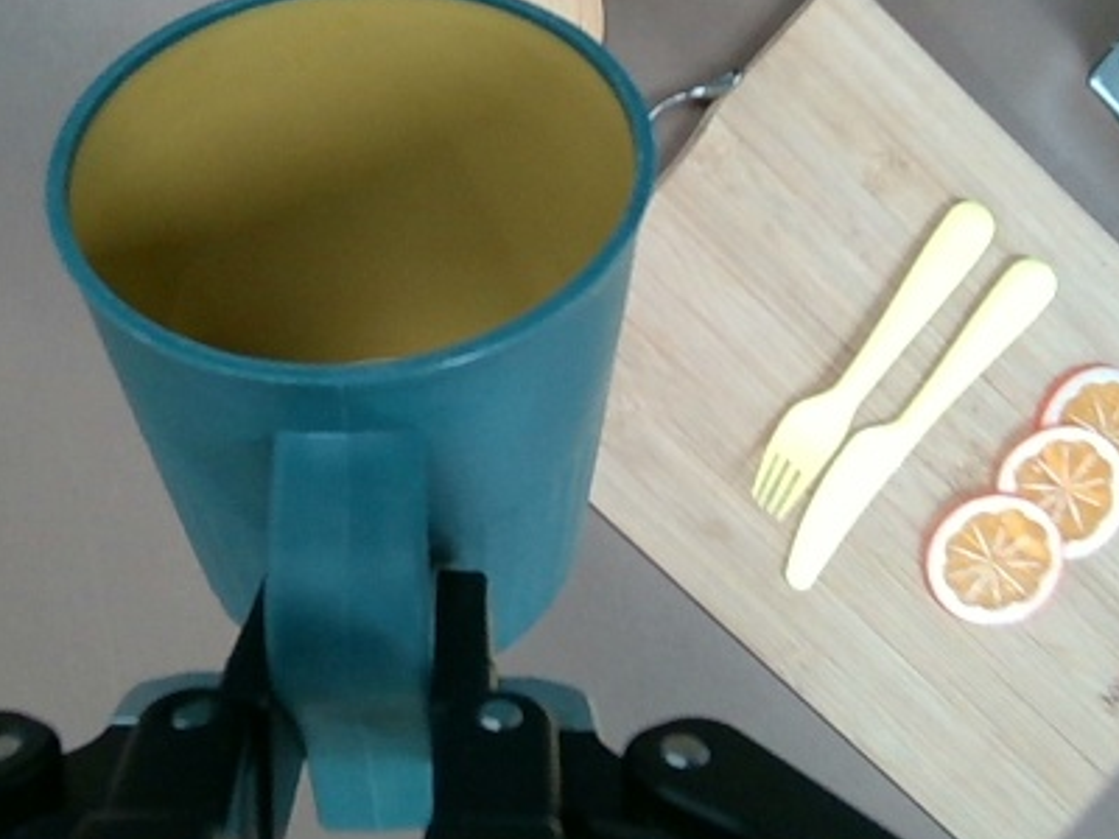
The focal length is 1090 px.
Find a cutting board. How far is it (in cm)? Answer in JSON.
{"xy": [807, 191], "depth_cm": 45.9}
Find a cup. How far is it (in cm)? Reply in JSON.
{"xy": [348, 205], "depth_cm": 18.2}
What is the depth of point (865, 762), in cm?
47.5
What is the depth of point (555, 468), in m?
0.149
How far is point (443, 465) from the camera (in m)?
0.131
